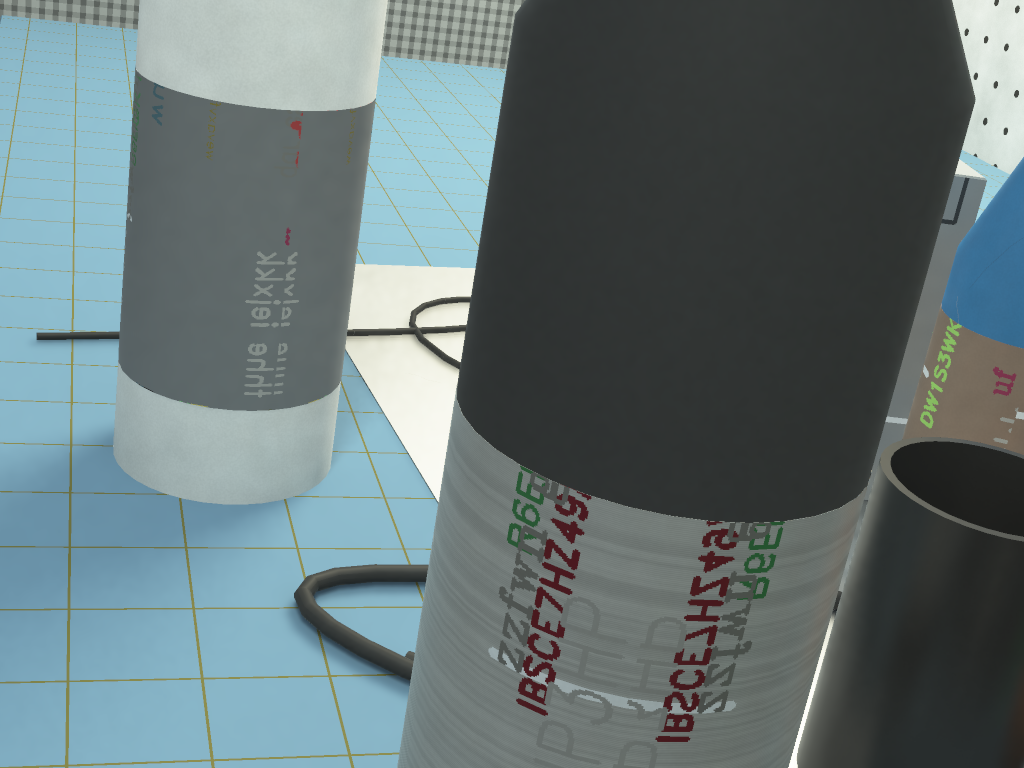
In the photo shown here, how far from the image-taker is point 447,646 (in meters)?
0.306

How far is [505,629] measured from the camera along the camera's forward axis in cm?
29.1

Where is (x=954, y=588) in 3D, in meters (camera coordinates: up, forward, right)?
(-0.056, 0.405, 0.122)

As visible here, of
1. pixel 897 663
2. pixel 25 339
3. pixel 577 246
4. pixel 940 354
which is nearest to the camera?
pixel 577 246

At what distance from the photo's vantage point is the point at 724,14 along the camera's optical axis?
0.794 feet

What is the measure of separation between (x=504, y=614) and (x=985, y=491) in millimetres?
225

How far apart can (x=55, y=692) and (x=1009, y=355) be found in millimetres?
340

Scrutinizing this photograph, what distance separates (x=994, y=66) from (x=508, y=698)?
4.137ft

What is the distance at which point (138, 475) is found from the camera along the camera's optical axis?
22.45 inches

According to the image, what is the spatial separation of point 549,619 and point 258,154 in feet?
0.911

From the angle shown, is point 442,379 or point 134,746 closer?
point 134,746

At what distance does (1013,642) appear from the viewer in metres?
0.408

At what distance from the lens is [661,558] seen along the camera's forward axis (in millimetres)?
273

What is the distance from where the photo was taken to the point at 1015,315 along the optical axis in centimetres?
51.9

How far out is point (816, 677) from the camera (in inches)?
20.33

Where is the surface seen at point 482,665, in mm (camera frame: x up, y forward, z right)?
(-57, 297, -6)

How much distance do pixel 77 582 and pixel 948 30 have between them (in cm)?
35.4

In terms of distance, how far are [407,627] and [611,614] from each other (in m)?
0.238

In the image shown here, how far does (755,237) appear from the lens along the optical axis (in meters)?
0.249

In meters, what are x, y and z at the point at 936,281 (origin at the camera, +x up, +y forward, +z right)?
(0.043, 0.618, 0.178)

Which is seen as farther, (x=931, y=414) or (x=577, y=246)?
(x=931, y=414)

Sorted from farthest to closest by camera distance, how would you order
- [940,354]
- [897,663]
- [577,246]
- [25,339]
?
[25,339] > [940,354] > [897,663] > [577,246]

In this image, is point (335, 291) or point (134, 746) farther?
point (335, 291)
